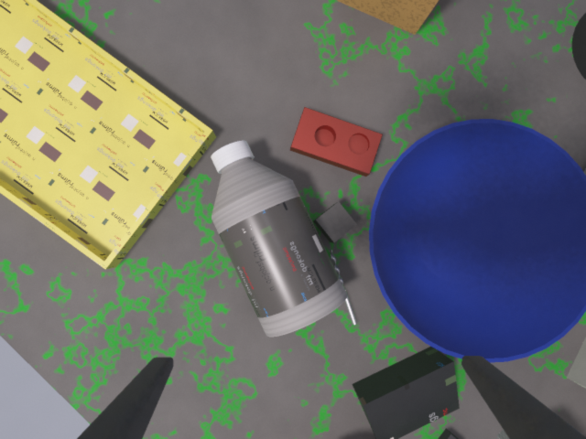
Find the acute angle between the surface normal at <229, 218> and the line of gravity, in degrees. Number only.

36

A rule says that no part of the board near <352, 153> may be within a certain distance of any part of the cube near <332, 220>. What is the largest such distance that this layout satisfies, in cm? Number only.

3.2

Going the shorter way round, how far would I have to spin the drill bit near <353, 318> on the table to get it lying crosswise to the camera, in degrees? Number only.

72

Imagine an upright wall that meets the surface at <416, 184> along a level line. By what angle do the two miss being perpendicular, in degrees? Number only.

39

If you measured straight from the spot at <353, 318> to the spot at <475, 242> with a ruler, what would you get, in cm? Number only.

12.4

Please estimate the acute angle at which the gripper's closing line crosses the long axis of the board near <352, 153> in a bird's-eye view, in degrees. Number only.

19

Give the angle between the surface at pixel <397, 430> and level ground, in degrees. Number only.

35

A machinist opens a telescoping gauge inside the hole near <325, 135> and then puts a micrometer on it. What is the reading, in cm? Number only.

1.8

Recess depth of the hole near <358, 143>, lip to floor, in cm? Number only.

0.5

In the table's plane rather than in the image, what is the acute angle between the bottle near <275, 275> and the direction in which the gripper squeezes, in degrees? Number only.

65

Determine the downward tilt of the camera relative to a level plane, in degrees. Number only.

86

